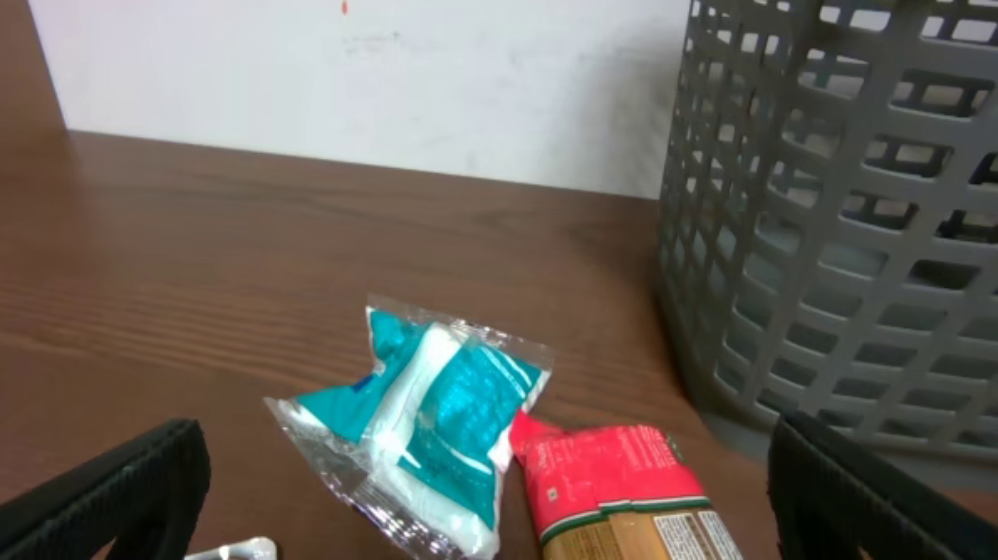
The blue-and-white pack stays where it is. Does the dark grey lattice basket near column 827, row 223 need to be moved left or right to reach it?
left
in the photo, does the blue-and-white pack have to go down or up to get to the dark grey lattice basket near column 827, row 223?
up
